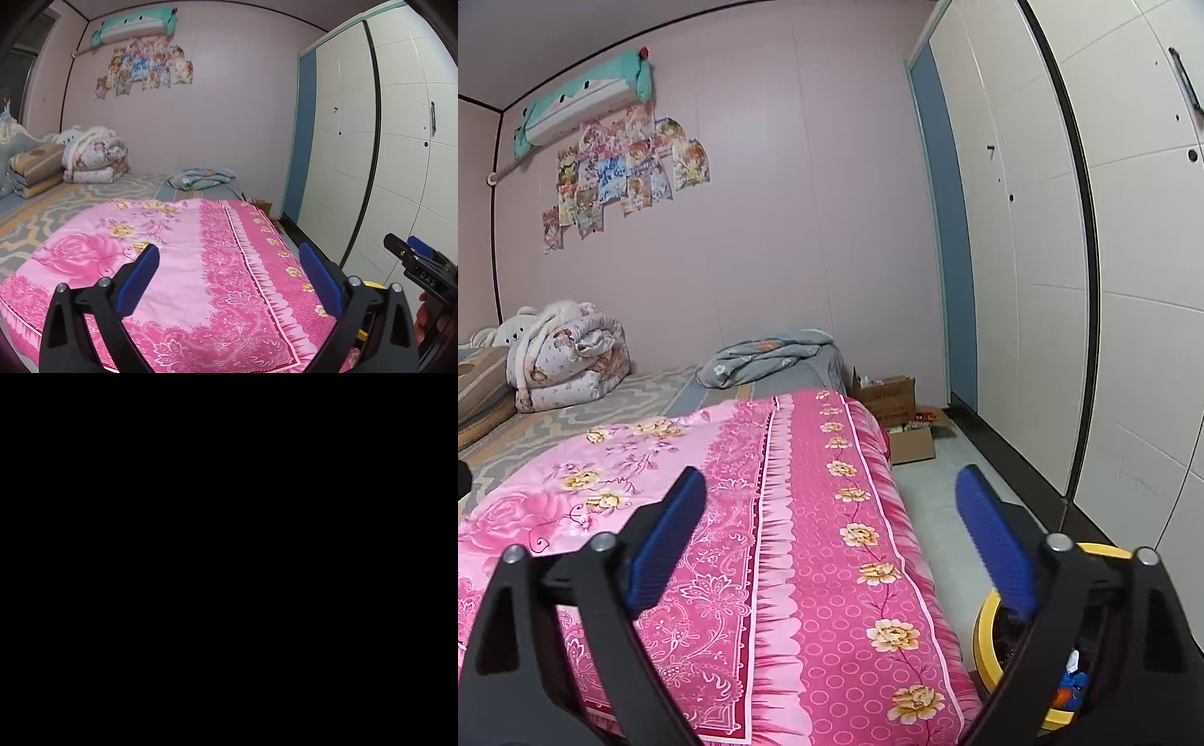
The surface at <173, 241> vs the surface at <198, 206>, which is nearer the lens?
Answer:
The surface at <173, 241> is closest.
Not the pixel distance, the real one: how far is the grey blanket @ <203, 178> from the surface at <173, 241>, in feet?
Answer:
Estimated: 2.9 feet.
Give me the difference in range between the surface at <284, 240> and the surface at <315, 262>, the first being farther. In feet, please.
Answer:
5.4 feet farther.
